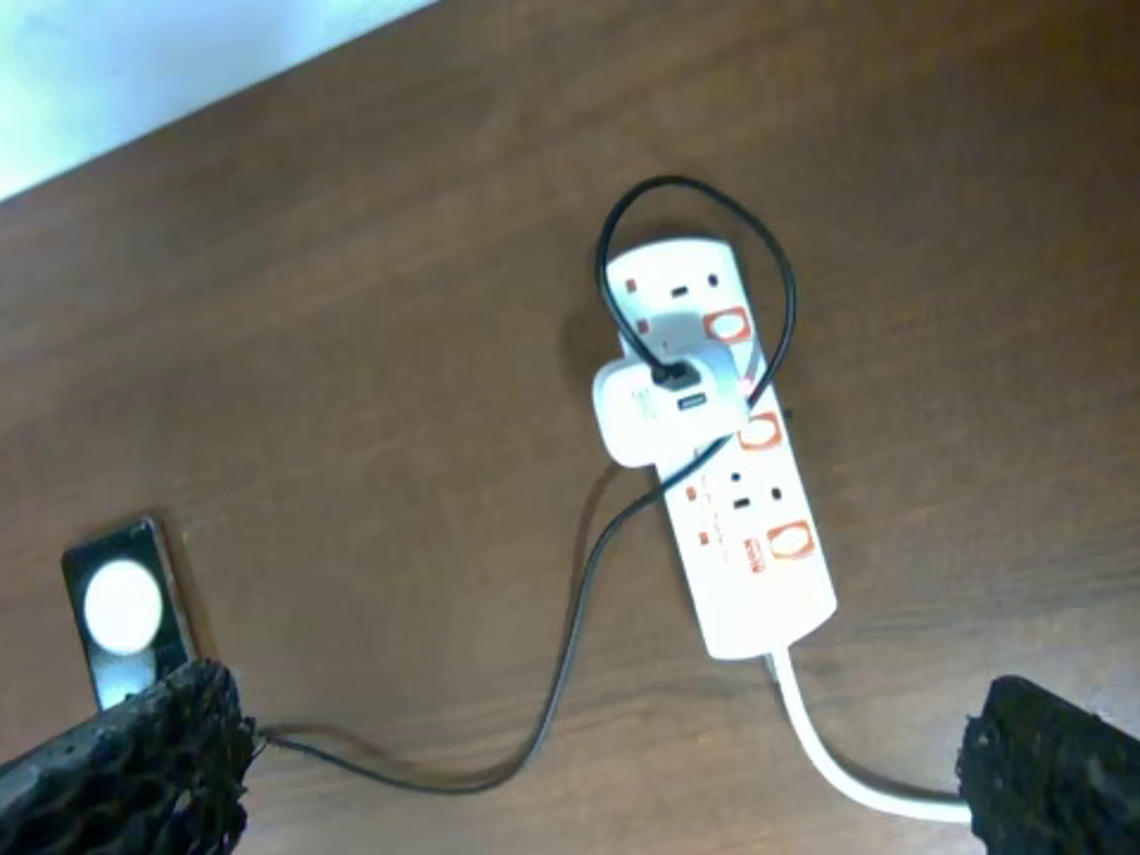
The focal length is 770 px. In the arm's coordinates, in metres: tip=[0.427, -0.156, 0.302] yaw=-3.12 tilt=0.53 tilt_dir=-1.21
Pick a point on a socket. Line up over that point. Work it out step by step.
Socket: at (742, 511)
Where the gripper would land: (732, 540)
Error right in the picture ≈ 0.004 m
Error up in the picture ≈ 0.014 m
Picture right, in the arm's axes = (cos(yaw), sin(yaw)) = (cos(-3.12), sin(-3.12)) = (-1.000, -0.022)
Picture up, in the arm's axes = (-sin(yaw), cos(yaw)) = (0.022, -1.000)
Move = error right × picture right + error up × picture up = 0.004 × (-1.000, -0.022) + 0.014 × (0.022, -1.000) = (-0.004, -0.014) m
Target = tip + move = (0.427, -0.156) + (-0.004, -0.014) = (0.423, -0.170) m
Distance to move = √((-0.004)² + (-0.014)²) = 0.015 m
Lined up to begin with (within 0.02 m)? 0.015 < 0.02, so yes
